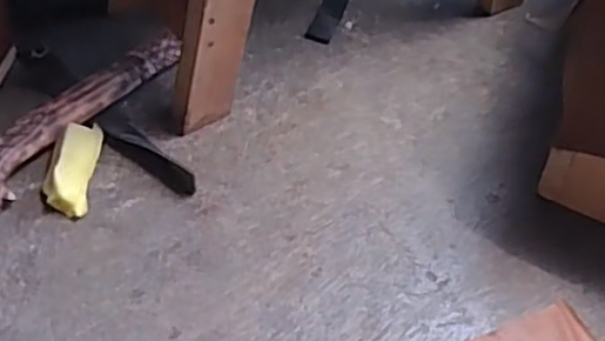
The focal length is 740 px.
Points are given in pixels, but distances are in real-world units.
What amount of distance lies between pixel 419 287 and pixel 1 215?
0.386 metres

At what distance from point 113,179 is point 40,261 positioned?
10.2cm

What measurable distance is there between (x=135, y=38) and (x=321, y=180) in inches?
11.38

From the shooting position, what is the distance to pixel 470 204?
2.338 feet

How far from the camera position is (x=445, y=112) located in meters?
0.787

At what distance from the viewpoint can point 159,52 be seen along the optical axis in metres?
0.801

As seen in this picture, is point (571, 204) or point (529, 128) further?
point (529, 128)

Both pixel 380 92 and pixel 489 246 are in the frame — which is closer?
pixel 489 246

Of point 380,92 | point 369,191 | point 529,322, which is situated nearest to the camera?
point 529,322

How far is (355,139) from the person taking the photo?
0.758 meters

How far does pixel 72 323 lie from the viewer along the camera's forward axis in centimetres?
63.4

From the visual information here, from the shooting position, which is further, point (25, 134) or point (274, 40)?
point (274, 40)

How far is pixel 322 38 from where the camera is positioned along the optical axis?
2.801 feet

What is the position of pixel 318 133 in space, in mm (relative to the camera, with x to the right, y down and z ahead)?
(17, -38, 762)

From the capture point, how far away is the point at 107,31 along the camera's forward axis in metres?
0.836

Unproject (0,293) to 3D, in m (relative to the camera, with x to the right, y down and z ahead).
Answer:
(-0.258, 0.104, 0.647)

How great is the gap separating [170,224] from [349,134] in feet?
0.663

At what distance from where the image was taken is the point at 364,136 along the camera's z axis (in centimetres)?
76.0

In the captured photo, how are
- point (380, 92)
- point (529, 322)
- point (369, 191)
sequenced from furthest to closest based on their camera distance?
point (380, 92) > point (369, 191) > point (529, 322)

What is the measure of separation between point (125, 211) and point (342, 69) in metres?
0.284

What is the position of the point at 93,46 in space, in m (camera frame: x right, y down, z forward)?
(-0.228, -0.136, 0.813)

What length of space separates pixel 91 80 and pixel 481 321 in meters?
0.448

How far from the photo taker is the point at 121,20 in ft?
2.805
